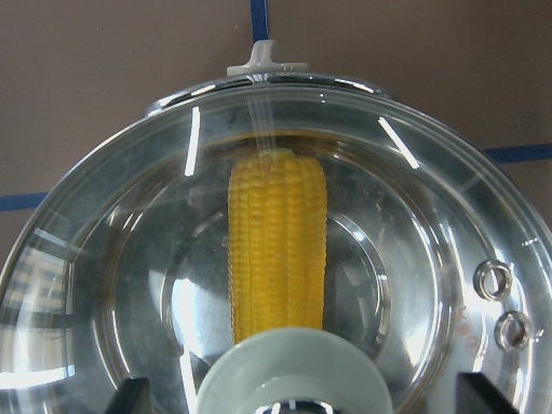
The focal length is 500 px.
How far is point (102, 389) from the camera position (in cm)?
24.4

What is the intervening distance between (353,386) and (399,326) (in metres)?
0.13

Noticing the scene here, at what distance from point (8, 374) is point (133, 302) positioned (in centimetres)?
7.8

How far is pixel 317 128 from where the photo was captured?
213mm

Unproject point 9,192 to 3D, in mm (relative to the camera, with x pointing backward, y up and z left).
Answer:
(-324, 9, 176)

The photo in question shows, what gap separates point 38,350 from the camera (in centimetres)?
20.9

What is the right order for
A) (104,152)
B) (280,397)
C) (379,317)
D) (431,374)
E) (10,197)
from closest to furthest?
1. (280,397)
2. (104,152)
3. (431,374)
4. (379,317)
5. (10,197)

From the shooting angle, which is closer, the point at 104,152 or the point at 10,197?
the point at 104,152

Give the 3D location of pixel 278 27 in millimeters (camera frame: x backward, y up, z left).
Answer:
(-313, 113, -1)

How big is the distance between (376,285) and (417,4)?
17.7cm

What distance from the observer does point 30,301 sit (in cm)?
20.2

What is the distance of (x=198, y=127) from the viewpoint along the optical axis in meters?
0.21

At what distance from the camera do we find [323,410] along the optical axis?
0.15 m

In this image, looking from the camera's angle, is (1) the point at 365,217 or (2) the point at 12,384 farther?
(1) the point at 365,217

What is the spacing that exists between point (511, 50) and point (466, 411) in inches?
10.16

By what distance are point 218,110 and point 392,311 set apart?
16.5cm

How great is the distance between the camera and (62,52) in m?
0.31

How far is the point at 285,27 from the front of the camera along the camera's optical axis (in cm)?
31.3

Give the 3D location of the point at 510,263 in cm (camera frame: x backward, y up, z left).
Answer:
(-21.5, -2.4, -10.0)

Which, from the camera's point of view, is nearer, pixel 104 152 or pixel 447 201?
pixel 104 152

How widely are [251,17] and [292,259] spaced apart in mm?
163

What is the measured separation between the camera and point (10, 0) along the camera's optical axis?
30.5 centimetres

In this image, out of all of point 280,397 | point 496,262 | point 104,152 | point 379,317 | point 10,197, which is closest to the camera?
point 280,397
